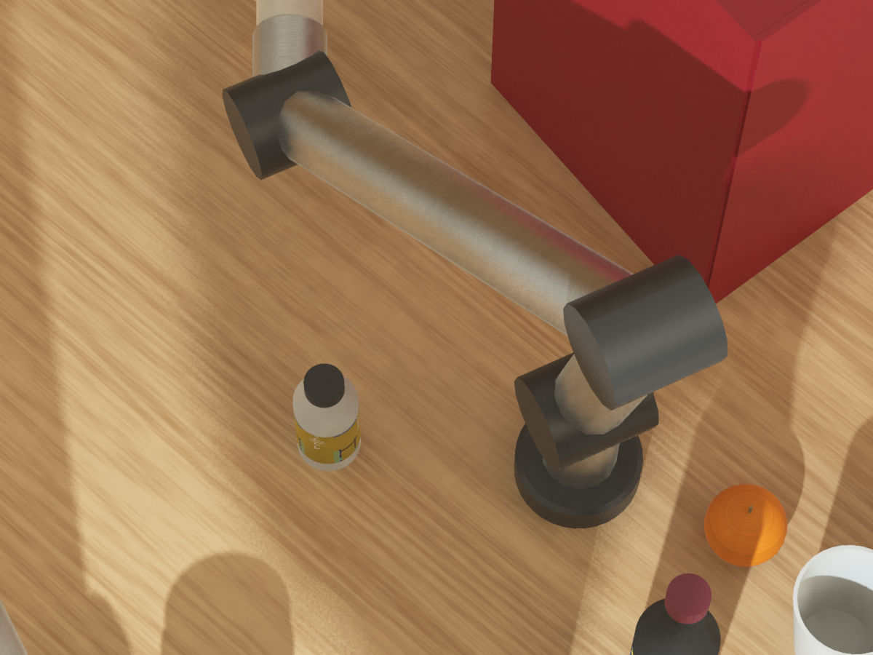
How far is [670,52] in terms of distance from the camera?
192.9 centimetres

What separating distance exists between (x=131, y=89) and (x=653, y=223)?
0.448 metres

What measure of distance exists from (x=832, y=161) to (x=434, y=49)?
0.367 metres

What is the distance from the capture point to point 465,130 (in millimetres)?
2255

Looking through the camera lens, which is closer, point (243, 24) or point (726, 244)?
point (726, 244)

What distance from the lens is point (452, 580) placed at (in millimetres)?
2096

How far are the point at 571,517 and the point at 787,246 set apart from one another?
29.3cm

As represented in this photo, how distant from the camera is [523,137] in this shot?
2.252 metres

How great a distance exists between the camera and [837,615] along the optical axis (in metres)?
2.081

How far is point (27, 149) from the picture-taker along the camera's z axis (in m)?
2.246

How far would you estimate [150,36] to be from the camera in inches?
90.15

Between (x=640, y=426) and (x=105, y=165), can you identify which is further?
(x=105, y=165)

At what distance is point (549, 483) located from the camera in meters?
2.091

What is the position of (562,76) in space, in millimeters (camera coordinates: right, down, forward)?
(97, -193, 2128)

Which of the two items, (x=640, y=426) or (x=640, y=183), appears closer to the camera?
(x=640, y=426)

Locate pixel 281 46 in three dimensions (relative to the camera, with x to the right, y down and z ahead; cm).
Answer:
(-11.7, -21.2, 210.5)

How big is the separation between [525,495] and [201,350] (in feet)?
0.927
